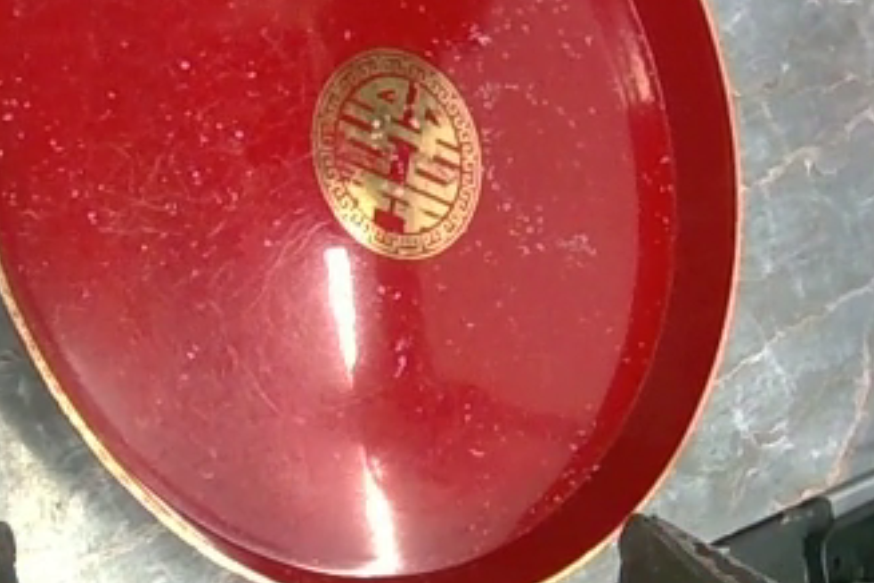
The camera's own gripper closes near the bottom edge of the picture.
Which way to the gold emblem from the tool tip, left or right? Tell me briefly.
right
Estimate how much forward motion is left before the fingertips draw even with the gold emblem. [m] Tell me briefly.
The gold emblem: 0.220 m.
